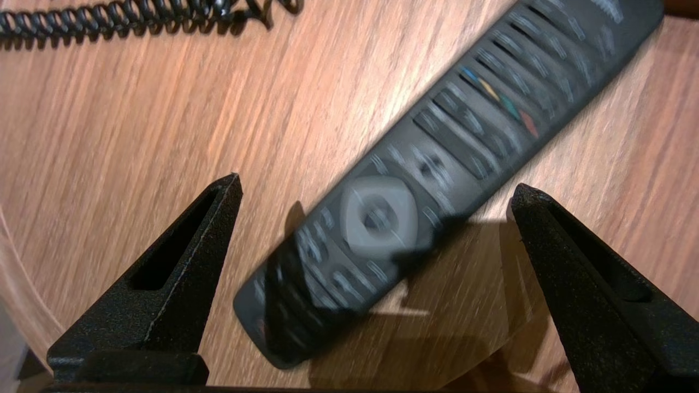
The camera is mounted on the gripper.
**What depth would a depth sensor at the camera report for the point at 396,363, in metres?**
0.161 m.

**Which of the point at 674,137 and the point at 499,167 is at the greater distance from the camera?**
The point at 674,137.

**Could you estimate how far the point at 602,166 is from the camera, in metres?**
0.142 m.

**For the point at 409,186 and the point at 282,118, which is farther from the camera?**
The point at 282,118.

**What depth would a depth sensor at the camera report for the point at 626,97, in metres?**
0.142 m.

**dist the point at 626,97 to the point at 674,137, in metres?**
0.118 m.

